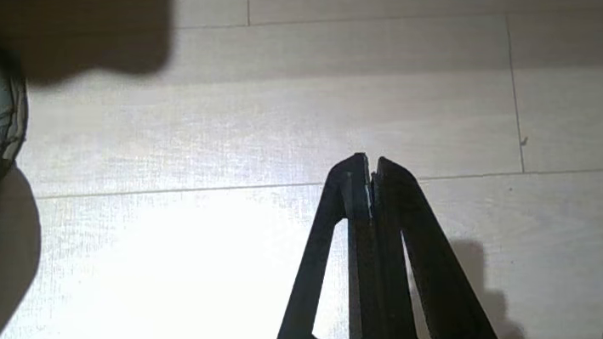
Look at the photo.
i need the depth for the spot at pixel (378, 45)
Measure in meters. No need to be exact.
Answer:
about 0.68 m
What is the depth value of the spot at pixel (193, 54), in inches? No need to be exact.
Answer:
about 27 in
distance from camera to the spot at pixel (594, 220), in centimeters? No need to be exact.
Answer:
about 62 cm
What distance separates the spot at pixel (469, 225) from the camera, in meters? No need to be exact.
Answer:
about 0.63 m
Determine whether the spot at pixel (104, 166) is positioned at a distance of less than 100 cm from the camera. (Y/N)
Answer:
Y
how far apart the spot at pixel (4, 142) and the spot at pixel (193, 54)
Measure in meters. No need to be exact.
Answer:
about 0.24 m
